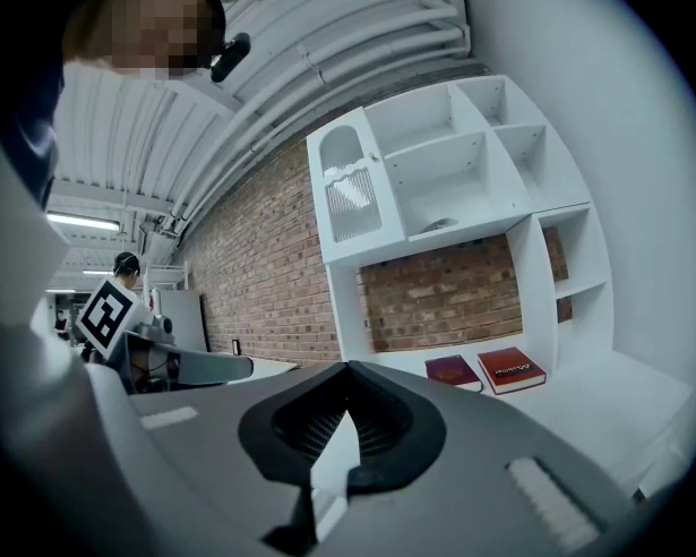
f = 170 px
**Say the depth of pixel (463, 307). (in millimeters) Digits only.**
664

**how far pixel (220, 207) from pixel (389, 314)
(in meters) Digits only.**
2.171

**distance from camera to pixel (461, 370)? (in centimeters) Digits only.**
47.6

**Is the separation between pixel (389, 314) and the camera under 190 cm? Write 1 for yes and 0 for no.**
1

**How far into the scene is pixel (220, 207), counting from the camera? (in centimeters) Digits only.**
166.2

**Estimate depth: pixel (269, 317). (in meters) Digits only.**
1.189

